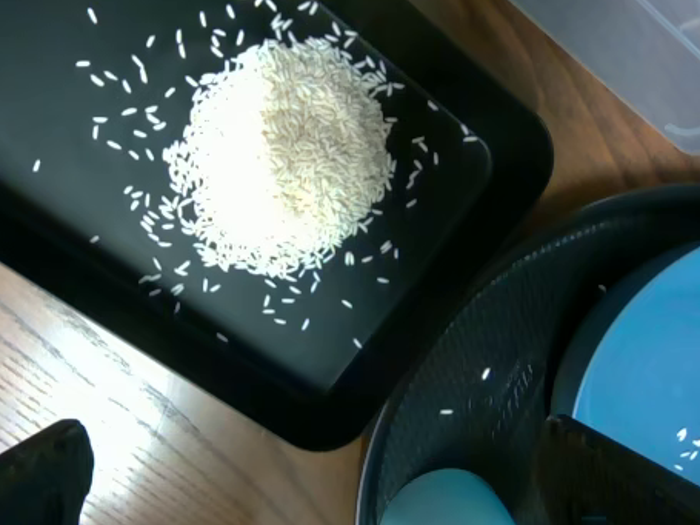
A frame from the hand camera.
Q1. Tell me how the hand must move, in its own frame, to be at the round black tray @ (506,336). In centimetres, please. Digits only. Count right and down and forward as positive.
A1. [10.7, 8.4, 16.1]

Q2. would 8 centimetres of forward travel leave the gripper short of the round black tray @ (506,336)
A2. Yes

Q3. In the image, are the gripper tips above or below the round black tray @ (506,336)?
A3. Below

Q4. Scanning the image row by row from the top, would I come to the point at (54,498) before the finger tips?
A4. No

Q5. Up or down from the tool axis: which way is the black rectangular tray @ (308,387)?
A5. down

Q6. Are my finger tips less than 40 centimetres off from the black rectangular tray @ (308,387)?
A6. Yes

